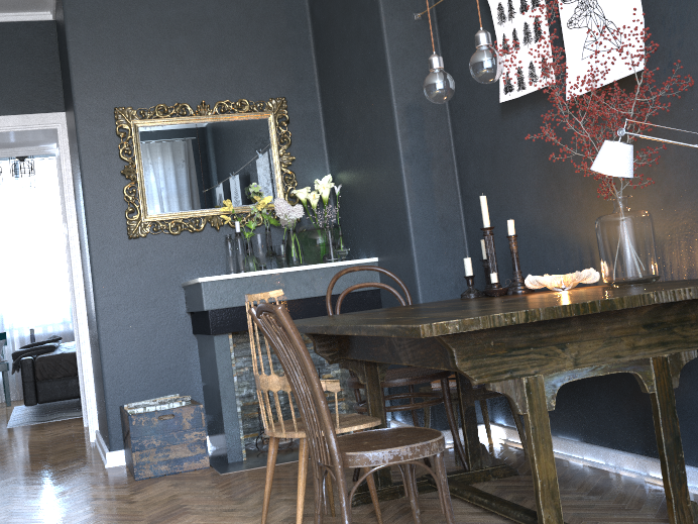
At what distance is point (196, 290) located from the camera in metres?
4.77

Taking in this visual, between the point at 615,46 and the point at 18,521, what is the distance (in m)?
3.08

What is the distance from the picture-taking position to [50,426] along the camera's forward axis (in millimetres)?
7199

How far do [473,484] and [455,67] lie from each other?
2.03 meters

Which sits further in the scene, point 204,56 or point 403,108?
point 204,56

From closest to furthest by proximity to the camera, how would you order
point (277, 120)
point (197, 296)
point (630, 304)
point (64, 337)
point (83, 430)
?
1. point (630, 304)
2. point (197, 296)
3. point (277, 120)
4. point (83, 430)
5. point (64, 337)

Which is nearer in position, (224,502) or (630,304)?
(630,304)

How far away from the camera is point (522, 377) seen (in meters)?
2.37

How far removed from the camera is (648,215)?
2.91 meters

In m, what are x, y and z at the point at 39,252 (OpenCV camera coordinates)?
(-3.62, -0.10, 10.27)

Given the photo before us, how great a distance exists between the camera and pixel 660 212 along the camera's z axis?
318 centimetres

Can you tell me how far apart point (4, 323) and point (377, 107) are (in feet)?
23.0

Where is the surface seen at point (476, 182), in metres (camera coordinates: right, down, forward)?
(0.62, -0.39, 4.40)

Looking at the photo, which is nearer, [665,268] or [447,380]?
[665,268]

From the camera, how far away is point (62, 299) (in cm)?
1032

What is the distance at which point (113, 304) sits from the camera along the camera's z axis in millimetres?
5037

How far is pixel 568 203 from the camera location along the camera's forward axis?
3.69 metres

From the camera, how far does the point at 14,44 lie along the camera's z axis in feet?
19.8

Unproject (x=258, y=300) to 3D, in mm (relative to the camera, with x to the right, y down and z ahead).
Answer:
(-306, 129, 3019)

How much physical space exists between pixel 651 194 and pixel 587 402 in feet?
3.17

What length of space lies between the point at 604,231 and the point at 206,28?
3199 mm

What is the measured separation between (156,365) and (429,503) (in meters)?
2.23

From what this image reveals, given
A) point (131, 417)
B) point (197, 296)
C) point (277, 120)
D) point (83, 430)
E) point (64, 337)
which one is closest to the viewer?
point (131, 417)
